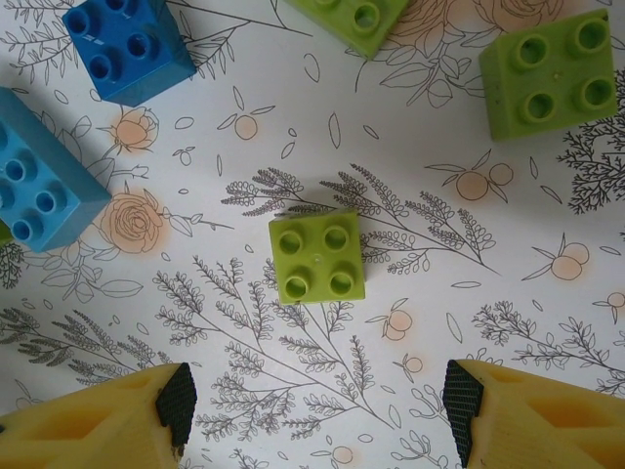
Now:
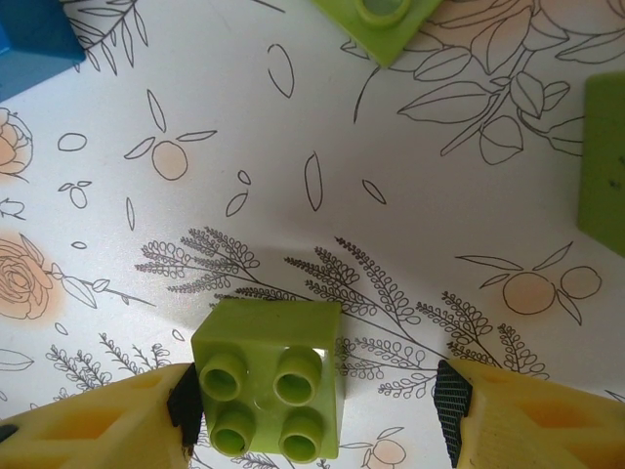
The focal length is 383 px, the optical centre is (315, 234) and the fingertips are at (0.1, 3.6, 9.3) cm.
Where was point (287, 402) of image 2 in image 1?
[331, 249]
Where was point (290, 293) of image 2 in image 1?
[324, 206]
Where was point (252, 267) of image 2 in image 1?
[299, 191]
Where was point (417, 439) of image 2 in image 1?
[418, 306]
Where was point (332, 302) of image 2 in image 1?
[351, 208]
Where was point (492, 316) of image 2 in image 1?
[453, 204]
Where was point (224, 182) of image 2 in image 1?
[279, 137]
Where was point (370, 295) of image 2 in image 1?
[375, 200]
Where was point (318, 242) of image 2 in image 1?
[340, 168]
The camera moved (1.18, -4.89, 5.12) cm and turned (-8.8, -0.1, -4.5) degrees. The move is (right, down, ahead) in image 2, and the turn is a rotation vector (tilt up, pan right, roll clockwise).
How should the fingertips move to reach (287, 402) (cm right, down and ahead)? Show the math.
Same point in image 1: (331, 249)
Lens distortion: small
Corrected for the turn = (331, 249) rotated by (8.8, 0.1, 4.5) degrees = (333, 191)
Disparity in y = 191 - 402 = -211 px
Pixels from centre = 191 - 234 = -43 px
Depth = (focal length * move down - pixels from centre * move ahead) / disparity = (383 * (-4.89) - (-43) * 5.12) / (-211) = (-1872.87 - (-220.16)) / (-211) = -1652.71 / (-211) = 7.8 cm
Right of the camera = (x - centre x) * depth / focal length = (287 - 315) * 7.8 / 383 = -0.6 cm
Down from the camera = (y - centre y) * depth / focal length = (402 - 234) * 7.8 / 383 = 3.4 cm
Offset = (right, down, depth) - fingertips = (-0.6, 3.4, 7.8) - (0.1, 3.6, 9.3) = (-0.7, -0.2, -1.5) cm
Between the fingers? yes
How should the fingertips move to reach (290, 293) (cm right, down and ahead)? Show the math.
Same point in image 1: (324, 206)
Lens distortion: small
Corrected for the turn = (324, 206) rotated by (8.8, 0.1, 4.5) degrees = (329, 147)
Disparity in y = 147 - 293 = -146 px
Pixels from centre = 147 - 234 = -87 px
Depth = (focal length * move down - pixels from centre * move ahead) / disparity = (383 * (-4.89) - (-87) * 5.12) / (-146) = (-1872.87 - (-445.44)) / (-146) = -1427.43 / (-146) = 9.8 cm
Right of the camera = (x - centre x) * depth / focal length = (290 - 315) * 9.8 / 383 = -0.6 cm
Down from the camera = (y - centre y) * depth / focal length = (293 - 234) * 9.8 / 383 = 1.5 cm
Offset = (right, down, depth) - fingertips = (-0.6, 1.5, 9.8) - (0.1, 3.6, 9.3) = (-0.7, -2.1, 0.5) cm
Between the fingers? maybe
